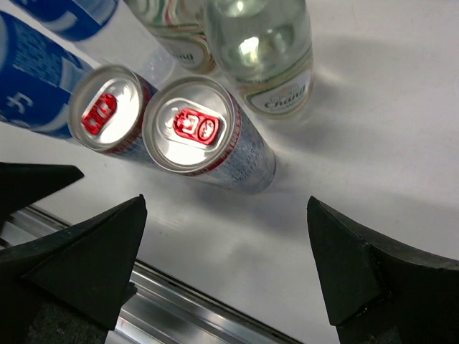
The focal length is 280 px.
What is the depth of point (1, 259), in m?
0.067
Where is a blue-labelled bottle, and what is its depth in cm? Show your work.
Location: (40, 74)
Edge pixels: (19, 126), (46, 37)
Apparent span = √((46 - 19)² + (126 - 37)²) = 93 px
True span ≈ 5.9 cm
Distance = focal length · true span / apparent span = 280 · 5.9 / 93 = 17.8 cm
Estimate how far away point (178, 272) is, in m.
0.272
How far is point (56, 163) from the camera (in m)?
0.339
